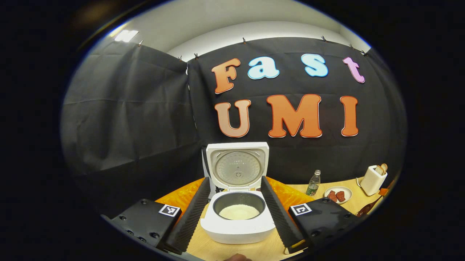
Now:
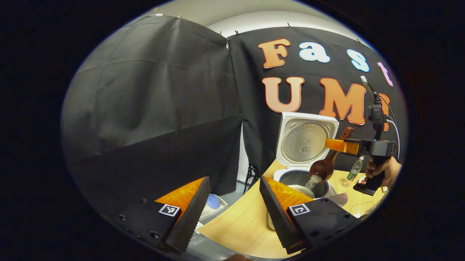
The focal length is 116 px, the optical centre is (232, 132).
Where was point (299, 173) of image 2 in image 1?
[240, 195]
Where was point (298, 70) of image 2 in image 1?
[246, 91]
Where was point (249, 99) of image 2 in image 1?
[205, 124]
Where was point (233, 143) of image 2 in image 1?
[195, 168]
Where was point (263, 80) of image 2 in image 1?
[216, 106]
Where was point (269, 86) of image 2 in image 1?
[220, 112]
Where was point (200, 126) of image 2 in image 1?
[156, 155]
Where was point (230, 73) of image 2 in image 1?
[186, 101]
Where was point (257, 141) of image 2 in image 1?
hidden
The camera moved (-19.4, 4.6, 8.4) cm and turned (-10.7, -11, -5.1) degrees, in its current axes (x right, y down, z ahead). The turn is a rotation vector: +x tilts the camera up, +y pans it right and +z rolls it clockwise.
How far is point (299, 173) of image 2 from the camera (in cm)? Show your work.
Match in image 1: (240, 195)
Lens distortion: too large to triangulate
Depth ≈ 43.3 cm
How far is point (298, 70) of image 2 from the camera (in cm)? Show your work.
Match in image 1: (246, 91)
Lens distortion: too large to triangulate
Depth ≈ 63.8 cm
